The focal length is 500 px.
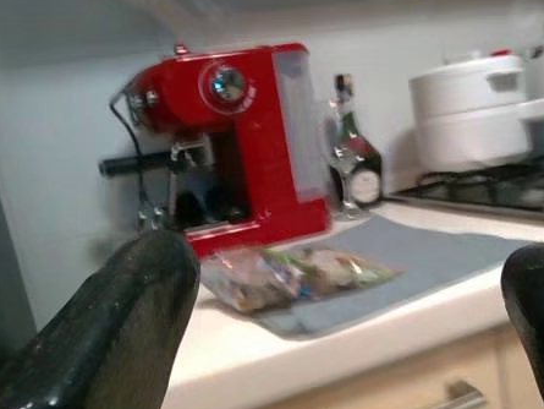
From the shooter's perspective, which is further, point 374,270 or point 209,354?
point 374,270

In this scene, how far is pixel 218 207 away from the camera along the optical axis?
755 mm

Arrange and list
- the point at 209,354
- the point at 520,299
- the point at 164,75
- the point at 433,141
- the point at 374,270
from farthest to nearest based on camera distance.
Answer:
the point at 433,141, the point at 164,75, the point at 374,270, the point at 209,354, the point at 520,299

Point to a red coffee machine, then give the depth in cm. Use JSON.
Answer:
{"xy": [238, 138], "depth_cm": 67.3}

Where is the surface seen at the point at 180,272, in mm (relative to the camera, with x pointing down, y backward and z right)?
(12, -91, -17)

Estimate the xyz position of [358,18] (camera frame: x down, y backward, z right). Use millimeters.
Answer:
(-337, -891, 158)

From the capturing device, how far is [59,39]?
83.2 centimetres

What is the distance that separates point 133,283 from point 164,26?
0.841 meters

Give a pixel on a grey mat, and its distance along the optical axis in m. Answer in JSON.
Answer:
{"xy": [407, 258], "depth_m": 0.454}

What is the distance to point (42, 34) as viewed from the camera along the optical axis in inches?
32.65

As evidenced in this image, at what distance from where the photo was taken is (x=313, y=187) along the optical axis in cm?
70.3

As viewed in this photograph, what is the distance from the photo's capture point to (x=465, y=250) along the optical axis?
44.8cm

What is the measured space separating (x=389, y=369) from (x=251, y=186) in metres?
0.367

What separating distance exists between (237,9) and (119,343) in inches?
33.86

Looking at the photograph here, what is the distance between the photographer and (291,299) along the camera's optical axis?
386mm

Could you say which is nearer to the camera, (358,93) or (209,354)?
(209,354)

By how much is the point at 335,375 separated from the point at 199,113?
410mm

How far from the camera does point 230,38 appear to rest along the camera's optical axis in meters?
0.857

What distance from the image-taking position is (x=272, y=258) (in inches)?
15.42
